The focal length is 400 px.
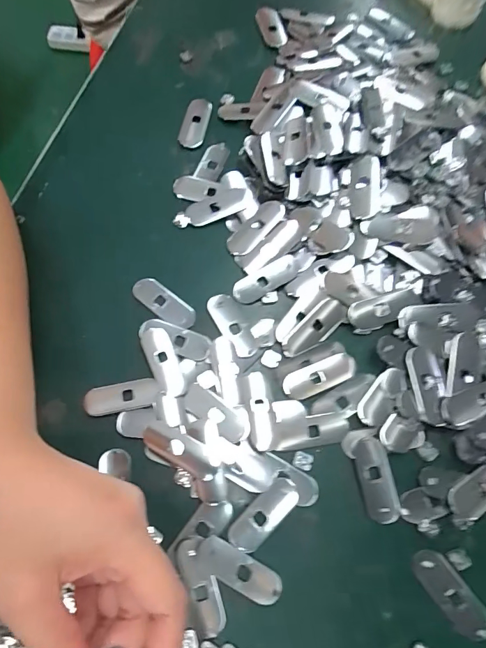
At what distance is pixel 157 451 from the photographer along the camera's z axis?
23.6 cm

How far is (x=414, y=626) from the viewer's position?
21.9cm

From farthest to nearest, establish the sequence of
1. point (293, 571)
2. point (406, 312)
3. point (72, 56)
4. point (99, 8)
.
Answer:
point (72, 56) > point (99, 8) > point (406, 312) > point (293, 571)

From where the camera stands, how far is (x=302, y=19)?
403mm

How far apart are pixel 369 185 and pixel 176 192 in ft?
0.468

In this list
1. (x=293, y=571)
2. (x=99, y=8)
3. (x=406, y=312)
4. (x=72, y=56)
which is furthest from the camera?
(x=72, y=56)

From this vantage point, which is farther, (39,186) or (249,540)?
(39,186)

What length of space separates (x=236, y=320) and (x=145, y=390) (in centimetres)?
8.1

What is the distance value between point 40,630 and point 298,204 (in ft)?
0.982

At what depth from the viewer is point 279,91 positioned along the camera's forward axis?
0.362 meters

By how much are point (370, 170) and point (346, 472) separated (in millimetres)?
212

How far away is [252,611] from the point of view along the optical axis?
210mm

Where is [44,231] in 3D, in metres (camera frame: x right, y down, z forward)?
(-0.153, -0.070, 0.295)

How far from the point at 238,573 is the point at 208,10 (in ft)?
1.738

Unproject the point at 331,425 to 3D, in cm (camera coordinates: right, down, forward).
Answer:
(5.5, 6.6, 25.7)

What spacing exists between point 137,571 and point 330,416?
15.7 centimetres

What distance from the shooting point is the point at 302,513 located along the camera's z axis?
9.25 inches

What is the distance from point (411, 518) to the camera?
0.793 ft

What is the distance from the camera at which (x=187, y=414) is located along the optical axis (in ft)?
0.810

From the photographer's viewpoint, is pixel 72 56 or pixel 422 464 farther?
pixel 72 56

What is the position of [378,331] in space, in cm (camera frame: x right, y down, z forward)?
(9.1, 0.8, 28.8)

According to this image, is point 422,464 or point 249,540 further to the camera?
point 422,464

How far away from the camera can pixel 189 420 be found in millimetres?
246
